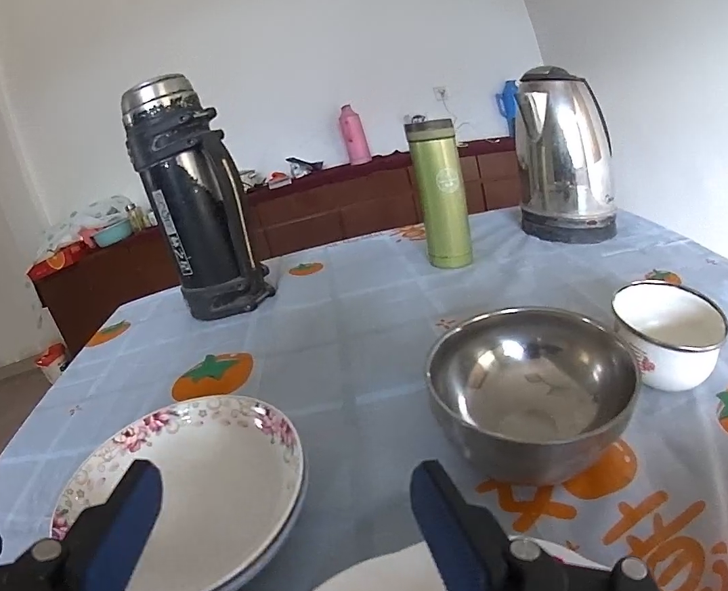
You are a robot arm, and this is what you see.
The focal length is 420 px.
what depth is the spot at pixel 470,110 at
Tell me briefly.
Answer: Looks like 2415 mm.
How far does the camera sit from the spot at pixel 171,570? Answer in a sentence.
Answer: It's roughly 180 mm from the lens.
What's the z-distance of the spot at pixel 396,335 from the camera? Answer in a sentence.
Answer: That's 398 mm.
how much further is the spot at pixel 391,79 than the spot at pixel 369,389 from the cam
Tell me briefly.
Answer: About 1987 mm.
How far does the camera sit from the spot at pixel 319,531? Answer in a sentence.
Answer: The depth is 206 mm.
